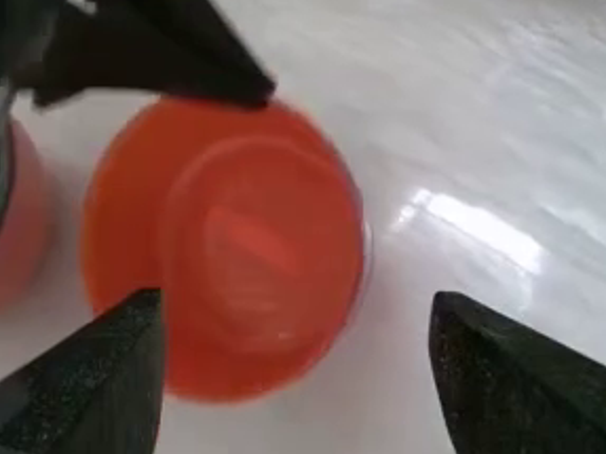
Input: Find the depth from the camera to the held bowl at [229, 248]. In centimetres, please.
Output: 32 cm
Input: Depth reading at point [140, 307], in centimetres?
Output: 10 cm
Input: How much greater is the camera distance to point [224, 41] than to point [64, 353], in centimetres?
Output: 15 cm
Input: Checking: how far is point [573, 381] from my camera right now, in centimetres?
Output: 8 cm
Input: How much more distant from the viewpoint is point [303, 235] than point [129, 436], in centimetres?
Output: 23 cm
